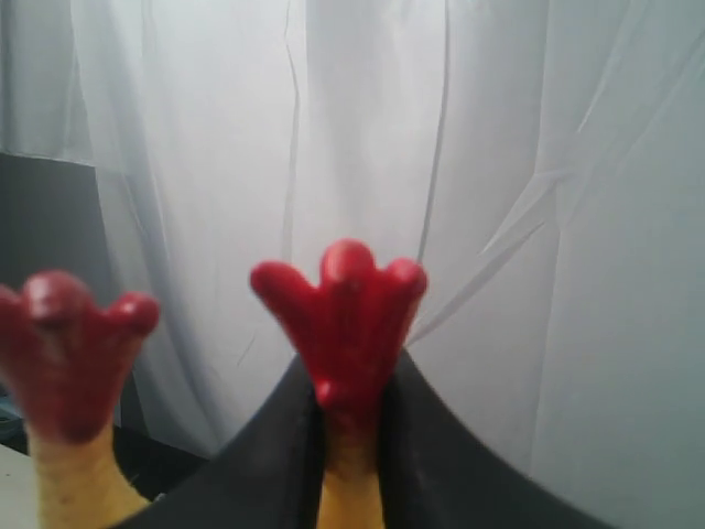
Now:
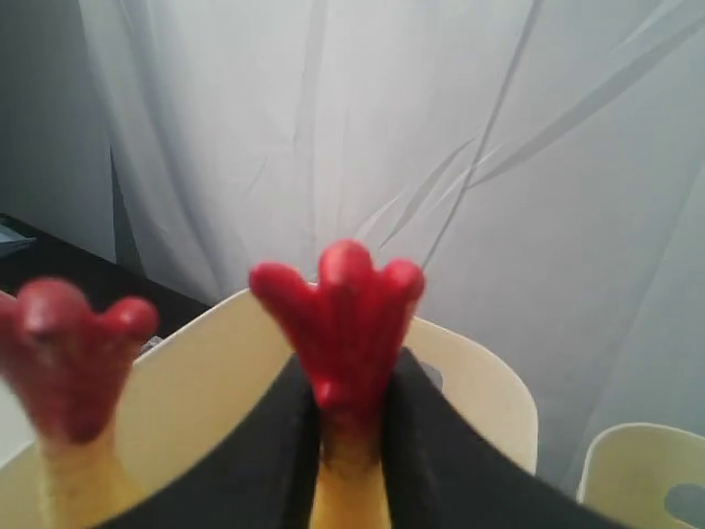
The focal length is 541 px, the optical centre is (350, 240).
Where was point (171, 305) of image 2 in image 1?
[173, 463]
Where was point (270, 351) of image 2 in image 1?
hidden
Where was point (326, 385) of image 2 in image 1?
moved
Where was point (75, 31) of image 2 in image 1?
[97, 237]
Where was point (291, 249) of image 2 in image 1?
hidden
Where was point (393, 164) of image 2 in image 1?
hidden
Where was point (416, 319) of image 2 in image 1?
hidden
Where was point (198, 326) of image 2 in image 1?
hidden
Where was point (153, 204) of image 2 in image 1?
[159, 372]
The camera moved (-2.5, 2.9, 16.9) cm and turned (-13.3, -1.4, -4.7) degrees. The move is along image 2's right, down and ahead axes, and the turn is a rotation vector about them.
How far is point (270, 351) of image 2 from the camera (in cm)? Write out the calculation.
Same point in image 1: hidden, so can't triangulate
Estimated depth ≈ 34.4 cm
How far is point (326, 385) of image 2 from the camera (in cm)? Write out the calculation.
Same point in image 1: it moved, so can't triangulate
Estimated depth ≈ 9.2 cm
